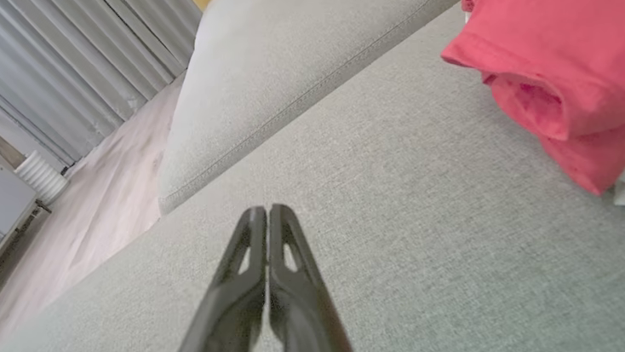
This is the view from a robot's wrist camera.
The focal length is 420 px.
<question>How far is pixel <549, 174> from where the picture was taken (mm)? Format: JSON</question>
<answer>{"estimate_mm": 192}</answer>
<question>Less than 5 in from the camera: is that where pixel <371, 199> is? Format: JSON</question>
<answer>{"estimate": false}</answer>
